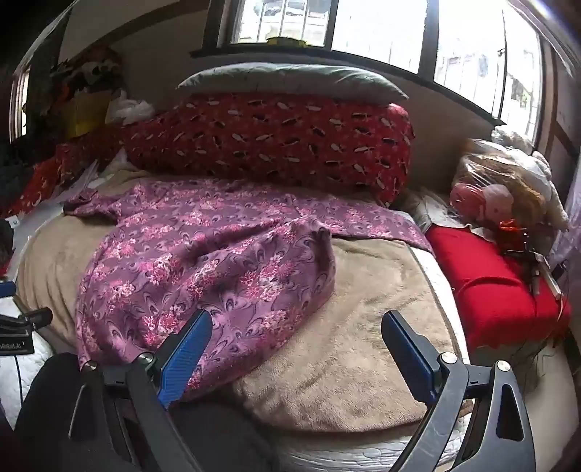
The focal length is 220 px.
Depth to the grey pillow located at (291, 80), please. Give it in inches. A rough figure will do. 18in
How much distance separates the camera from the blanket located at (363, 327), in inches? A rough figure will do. 11in
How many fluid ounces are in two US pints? Two US pints contain 32 US fluid ounces.
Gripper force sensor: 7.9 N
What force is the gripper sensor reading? It reads 7.9 N.
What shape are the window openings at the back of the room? The window openings are roughly rectangular.
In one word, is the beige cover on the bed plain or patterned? Plain
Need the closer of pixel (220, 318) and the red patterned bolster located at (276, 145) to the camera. pixel (220, 318)
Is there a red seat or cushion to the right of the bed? Yes, there is.
